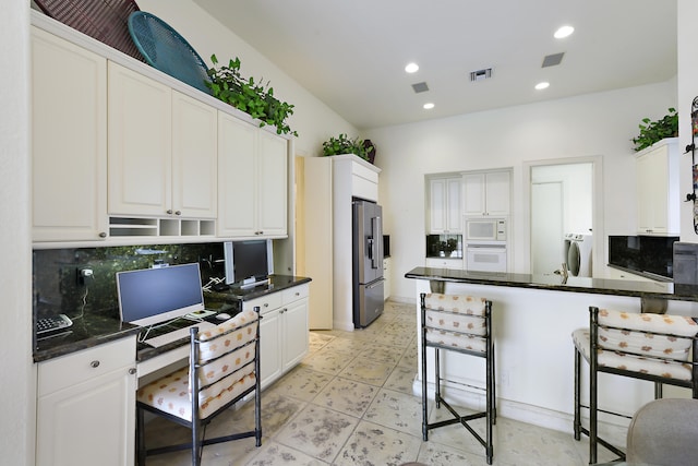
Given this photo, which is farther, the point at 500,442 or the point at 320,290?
the point at 320,290

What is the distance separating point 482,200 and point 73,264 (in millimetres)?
5129

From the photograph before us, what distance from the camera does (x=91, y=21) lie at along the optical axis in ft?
5.48

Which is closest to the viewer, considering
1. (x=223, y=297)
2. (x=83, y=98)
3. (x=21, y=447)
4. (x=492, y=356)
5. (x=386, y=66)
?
(x=21, y=447)

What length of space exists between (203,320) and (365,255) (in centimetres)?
245

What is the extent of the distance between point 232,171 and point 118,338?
1452 mm

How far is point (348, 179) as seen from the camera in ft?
13.0

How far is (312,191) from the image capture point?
4020 mm

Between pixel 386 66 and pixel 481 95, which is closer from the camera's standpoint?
pixel 386 66

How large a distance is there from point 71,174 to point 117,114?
431 millimetres

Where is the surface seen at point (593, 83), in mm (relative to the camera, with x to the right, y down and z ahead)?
(3345, -2041, 3855)

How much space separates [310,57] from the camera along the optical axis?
3275 mm

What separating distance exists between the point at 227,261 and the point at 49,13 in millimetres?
1753

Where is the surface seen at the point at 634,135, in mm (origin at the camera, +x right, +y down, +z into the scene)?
(4006, -1364, 3965)

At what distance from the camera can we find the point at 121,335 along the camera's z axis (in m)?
1.41

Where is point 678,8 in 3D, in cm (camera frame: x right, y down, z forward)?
(235, -160, 201)

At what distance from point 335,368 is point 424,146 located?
409 centimetres

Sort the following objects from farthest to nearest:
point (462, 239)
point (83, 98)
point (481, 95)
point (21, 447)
point (462, 239) > point (481, 95) > point (83, 98) > point (21, 447)

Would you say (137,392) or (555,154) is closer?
(137,392)

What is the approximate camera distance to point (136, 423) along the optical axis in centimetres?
169

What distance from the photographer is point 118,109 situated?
5.27 ft

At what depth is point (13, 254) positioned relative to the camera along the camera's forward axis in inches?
38.5

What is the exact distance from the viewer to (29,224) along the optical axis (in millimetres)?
1041
